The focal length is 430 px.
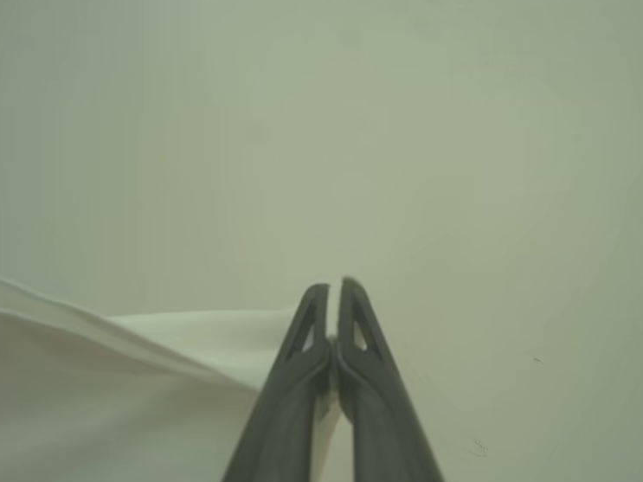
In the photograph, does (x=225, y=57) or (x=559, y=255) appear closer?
(x=559, y=255)

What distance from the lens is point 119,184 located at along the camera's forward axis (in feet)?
1.43

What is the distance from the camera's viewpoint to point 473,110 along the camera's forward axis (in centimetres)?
37.8

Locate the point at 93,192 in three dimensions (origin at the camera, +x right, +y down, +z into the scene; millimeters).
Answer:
(-224, -47, 436)

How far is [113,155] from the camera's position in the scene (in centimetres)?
43.5

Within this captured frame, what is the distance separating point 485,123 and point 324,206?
161mm

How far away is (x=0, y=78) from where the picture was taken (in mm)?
443

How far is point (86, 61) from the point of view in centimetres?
44.1

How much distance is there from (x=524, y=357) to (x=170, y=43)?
44.4 centimetres

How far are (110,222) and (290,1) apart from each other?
280 mm

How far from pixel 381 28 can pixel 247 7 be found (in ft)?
0.44

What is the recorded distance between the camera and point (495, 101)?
375 millimetres

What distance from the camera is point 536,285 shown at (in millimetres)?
342

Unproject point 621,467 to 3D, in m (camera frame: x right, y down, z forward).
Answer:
(0.237, 0.178, 0.296)

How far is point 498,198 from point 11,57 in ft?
1.60

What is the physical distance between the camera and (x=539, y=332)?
1.098ft

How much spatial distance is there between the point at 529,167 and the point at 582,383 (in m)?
0.19

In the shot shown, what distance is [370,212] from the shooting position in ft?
1.30

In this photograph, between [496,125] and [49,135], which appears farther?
[49,135]

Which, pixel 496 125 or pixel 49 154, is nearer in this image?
pixel 496 125

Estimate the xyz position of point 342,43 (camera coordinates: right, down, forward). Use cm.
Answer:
(2.1, -18.7, 41.9)
